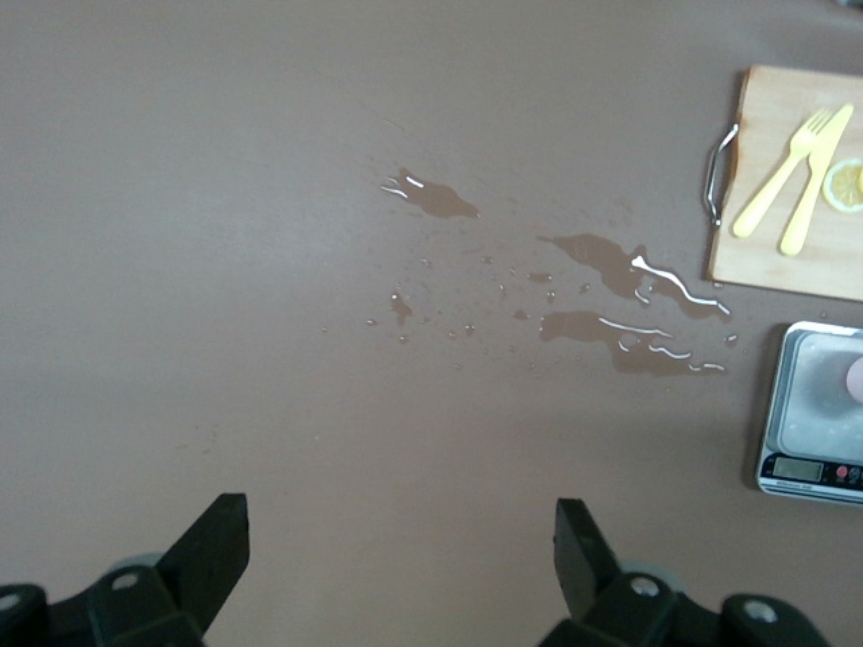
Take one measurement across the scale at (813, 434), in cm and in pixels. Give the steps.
Physical span: about 20.3 cm
Edges: (808, 498), (830, 325)
Apparent span = sqrt((830 - 808)^2 + (498 - 325)^2) = 174 px
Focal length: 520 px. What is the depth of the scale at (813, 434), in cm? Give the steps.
Distance from the camera = focal length * physical span / apparent span = 520 * 20.3 / 174 = 60.7 cm
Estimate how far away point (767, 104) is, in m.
0.575
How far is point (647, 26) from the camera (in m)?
0.583
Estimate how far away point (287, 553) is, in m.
0.650
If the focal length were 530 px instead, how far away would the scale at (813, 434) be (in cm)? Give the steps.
Distance from the camera = focal length * physical span / apparent span = 530 * 20.3 / 174 = 61.8 cm
